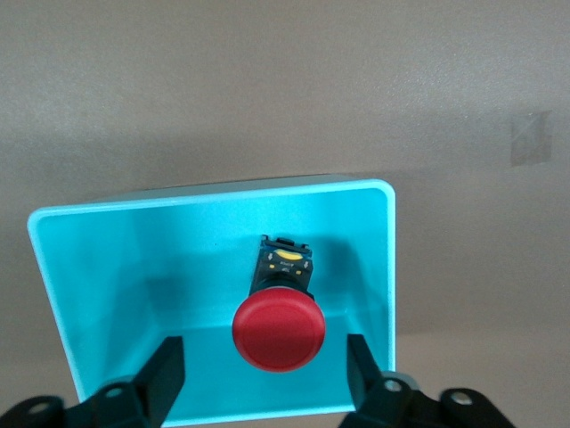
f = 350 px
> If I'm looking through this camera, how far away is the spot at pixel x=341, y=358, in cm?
18.8cm
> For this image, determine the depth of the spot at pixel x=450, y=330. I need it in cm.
23.1cm
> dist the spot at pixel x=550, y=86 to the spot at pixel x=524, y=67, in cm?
1.9cm
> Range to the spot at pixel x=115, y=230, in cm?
18.3cm
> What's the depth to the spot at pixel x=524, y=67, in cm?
18.8cm
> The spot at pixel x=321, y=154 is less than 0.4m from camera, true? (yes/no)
yes
